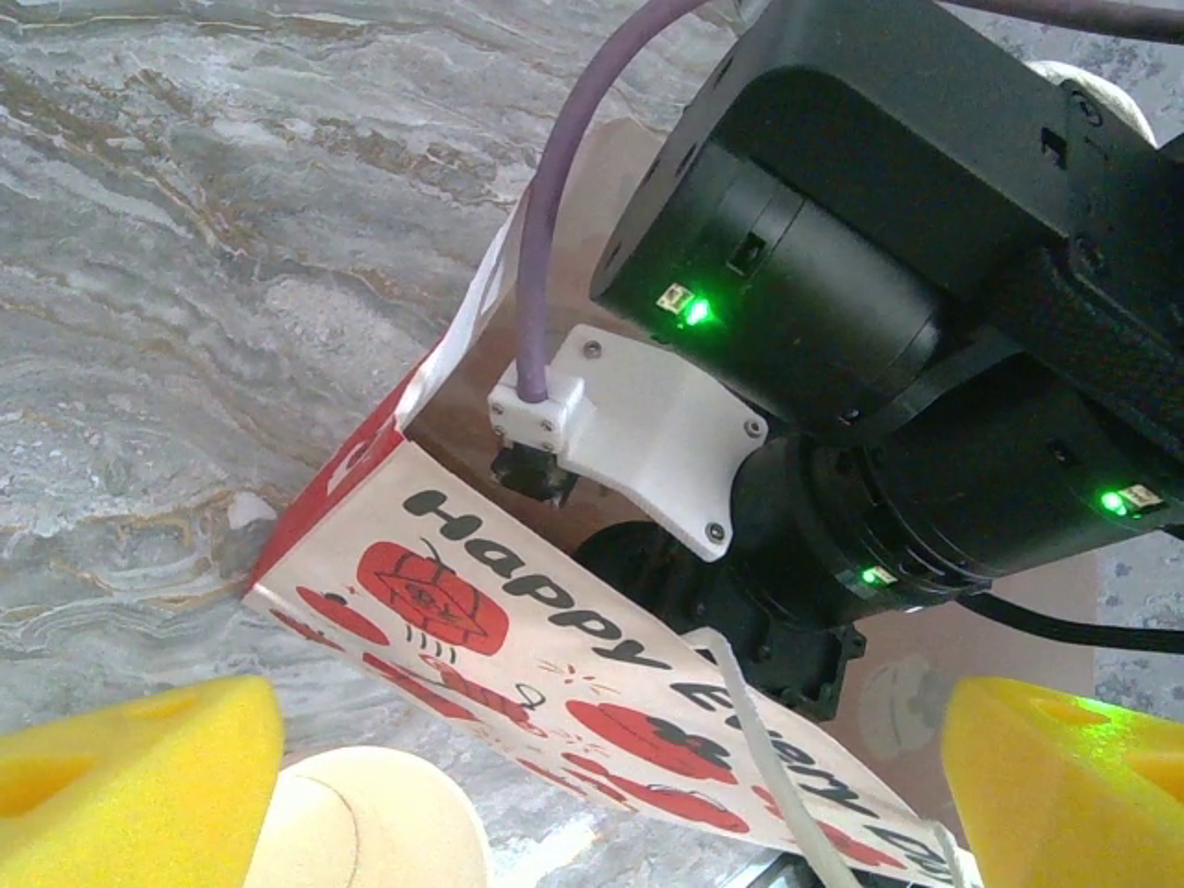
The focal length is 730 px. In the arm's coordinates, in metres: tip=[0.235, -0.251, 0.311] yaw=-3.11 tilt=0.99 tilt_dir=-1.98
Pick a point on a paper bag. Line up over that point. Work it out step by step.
Paper bag: pixel (400, 565)
Going straight down, the gripper lands at: (330, 742)
Offset right in the picture ≈ 0.000 m
Offset up in the picture ≈ 0.043 m
Picture right, in the arm's axes = (cos(yaw), sin(yaw)) = (cos(-3.11), sin(-3.11)) = (-1.000, -0.032)
Picture up, in the arm's axes = (-sin(yaw), cos(yaw)) = (0.032, -1.000)
Move = offset right × picture right + offset up × picture up = 0.000 × (-1.000, -0.032) + 0.043 × (0.032, -1.000) = (0.001, -0.043) m
New position = tip + move = (0.235, -0.251) + (0.001, -0.043) = (0.236, -0.294) m
Distance to move = √(0.001² + (-0.043)²) = 0.043 m
Lined up to begin with (within 0.02 m)? 0.043 ≥ 0.02, so no
